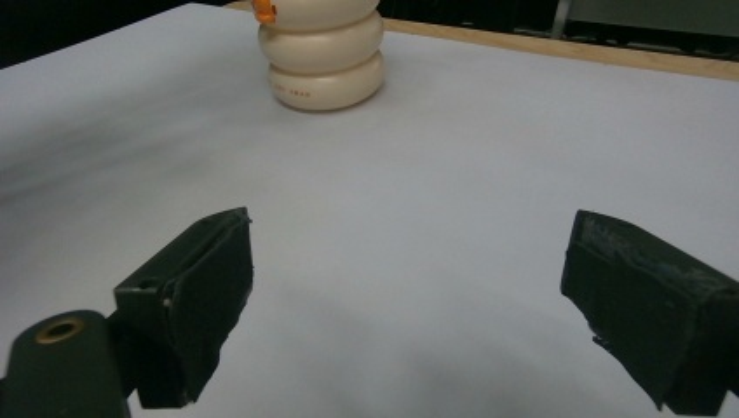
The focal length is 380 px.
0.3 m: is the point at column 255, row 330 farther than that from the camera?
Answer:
No
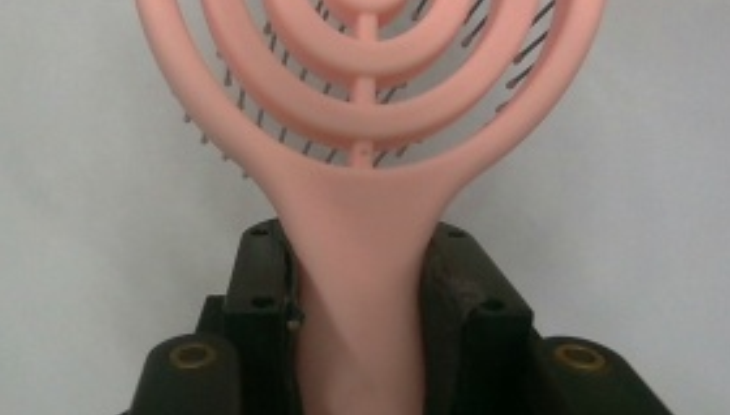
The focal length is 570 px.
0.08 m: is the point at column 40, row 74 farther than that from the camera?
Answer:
Yes
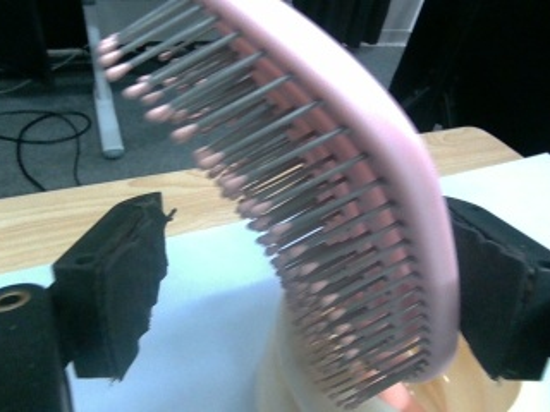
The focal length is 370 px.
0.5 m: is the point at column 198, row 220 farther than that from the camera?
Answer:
No
